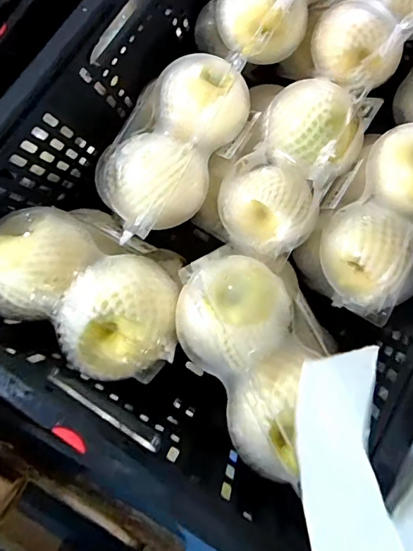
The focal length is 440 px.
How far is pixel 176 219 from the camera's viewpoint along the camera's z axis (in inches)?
16.79

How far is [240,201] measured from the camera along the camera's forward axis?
16.29 inches

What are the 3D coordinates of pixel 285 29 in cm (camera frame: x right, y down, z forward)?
(8.0, -25.4, 39.6)

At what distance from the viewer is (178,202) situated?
0.417 meters

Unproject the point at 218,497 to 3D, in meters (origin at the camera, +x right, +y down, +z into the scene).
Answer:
(0.016, 0.144, 0.373)

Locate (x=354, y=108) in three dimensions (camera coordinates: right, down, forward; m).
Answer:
(0.145, -0.165, 0.385)

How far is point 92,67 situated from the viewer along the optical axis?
0.408 meters

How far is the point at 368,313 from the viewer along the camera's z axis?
14.87 inches

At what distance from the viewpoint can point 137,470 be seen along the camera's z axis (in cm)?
35.5

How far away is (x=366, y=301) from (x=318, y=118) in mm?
168

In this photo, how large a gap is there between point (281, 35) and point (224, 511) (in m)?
0.406

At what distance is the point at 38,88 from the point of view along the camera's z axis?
365 mm

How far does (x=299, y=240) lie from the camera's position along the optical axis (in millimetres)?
426

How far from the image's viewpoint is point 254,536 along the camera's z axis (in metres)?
0.357
